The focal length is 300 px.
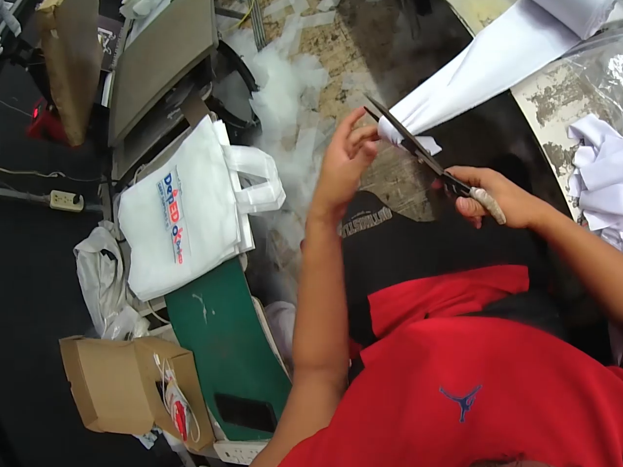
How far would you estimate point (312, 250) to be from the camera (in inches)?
16.01

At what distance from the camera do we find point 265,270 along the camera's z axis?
1485 mm

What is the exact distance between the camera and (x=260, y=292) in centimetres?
150.7

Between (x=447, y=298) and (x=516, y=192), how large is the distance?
0.211m

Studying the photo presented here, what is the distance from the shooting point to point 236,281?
617mm

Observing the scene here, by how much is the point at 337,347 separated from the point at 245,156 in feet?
1.448

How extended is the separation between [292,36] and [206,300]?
61.58 inches

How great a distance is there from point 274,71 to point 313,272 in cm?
150.5

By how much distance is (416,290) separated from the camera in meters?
0.476

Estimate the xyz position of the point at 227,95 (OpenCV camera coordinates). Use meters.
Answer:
(-0.547, -0.809, 1.666)

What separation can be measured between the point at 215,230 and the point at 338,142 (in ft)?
1.026

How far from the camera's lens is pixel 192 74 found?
726 mm

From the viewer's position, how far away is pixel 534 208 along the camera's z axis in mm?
289

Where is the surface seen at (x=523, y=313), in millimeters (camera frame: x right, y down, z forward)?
(326, 138, 383)

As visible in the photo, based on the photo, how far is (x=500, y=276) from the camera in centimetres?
42.2

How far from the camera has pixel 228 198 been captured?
1.875 ft

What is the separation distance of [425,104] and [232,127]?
1.172 metres

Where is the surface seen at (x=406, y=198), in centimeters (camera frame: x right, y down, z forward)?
(38.4, -14.1, 118.2)
